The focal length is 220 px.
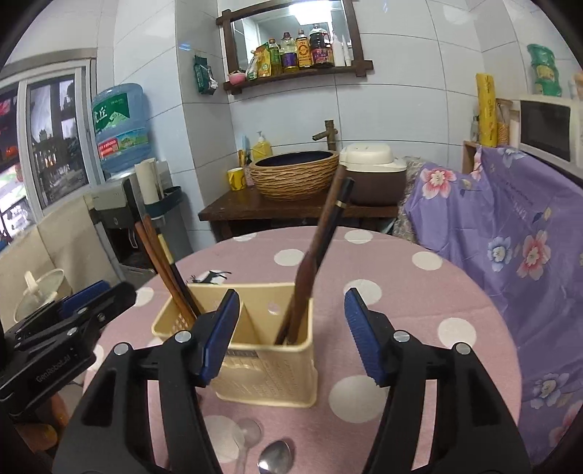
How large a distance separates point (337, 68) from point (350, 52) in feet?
0.48

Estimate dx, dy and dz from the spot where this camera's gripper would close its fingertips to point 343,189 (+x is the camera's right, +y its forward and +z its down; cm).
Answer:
(3.9, 3.9, -7.2)

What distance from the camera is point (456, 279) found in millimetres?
355

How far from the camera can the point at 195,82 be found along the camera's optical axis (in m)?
0.78

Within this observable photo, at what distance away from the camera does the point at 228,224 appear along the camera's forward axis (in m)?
0.91

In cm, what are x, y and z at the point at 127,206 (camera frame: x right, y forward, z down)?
(-64.0, 69.7, -11.2)

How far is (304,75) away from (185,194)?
81.3 cm

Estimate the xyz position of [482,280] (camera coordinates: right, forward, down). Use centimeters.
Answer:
(63.4, 53.4, 15.0)

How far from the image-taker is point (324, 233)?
177 millimetres

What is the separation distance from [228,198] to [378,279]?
0.81m

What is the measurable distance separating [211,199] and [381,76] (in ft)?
3.41

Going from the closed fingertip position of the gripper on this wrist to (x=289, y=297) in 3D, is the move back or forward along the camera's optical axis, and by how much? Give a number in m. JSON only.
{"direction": "forward", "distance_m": 0.079}

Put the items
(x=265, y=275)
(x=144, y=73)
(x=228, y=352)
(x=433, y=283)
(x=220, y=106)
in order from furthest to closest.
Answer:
(x=220, y=106) > (x=144, y=73) > (x=265, y=275) > (x=433, y=283) > (x=228, y=352)

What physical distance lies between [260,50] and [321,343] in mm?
1218

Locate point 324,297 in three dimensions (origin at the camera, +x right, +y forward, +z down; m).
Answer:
(0.058, 0.389, 0.110)

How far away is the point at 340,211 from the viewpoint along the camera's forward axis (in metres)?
0.17

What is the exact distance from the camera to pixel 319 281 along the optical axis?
42.8 centimetres

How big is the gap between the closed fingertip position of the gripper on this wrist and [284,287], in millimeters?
77

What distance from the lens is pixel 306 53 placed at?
2.606ft

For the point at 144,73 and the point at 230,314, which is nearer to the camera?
the point at 230,314

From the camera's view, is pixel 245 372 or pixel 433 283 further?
pixel 433 283

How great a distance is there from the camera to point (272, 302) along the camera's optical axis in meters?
0.21

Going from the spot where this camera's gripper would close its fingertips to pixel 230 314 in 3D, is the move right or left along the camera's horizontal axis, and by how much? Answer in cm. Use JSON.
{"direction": "left", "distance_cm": 3.1}

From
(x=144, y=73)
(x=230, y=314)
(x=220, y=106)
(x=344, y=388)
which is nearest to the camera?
(x=230, y=314)

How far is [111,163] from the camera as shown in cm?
67.8

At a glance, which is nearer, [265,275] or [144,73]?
[265,275]

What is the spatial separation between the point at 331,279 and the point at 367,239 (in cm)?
17.1
